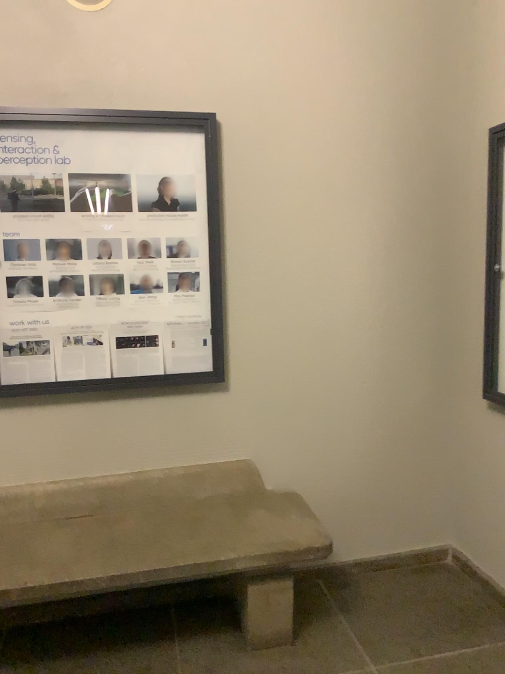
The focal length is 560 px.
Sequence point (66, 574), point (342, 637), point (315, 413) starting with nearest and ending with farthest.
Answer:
point (66, 574) → point (342, 637) → point (315, 413)

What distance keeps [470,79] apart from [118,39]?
1.50m

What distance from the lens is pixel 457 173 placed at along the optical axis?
2531mm

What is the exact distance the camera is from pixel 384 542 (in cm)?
271

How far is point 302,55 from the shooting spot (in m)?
2.39

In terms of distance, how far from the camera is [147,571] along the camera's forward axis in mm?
1917

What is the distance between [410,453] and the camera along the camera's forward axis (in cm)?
269

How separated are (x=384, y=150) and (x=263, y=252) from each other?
2.37ft

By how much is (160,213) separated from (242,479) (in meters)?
1.21

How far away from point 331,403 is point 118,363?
0.98m

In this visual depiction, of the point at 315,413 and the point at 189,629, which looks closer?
the point at 189,629

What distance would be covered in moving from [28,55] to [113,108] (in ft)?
1.19

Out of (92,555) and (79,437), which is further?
(79,437)

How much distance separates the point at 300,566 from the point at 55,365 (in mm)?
1250

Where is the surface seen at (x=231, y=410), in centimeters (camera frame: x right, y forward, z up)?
(-9, 249, -36)

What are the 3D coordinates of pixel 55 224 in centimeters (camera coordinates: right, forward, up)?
(-79, 225, 43)

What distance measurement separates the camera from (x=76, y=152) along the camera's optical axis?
7.35 ft

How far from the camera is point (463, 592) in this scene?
2.47 metres

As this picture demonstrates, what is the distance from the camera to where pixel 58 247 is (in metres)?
2.27

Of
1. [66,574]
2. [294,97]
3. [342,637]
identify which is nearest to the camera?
[66,574]

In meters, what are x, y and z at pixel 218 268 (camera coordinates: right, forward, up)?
(-0.14, 2.41, 0.26)

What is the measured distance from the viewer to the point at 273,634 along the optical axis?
2.15m

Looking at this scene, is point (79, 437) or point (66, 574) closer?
point (66, 574)
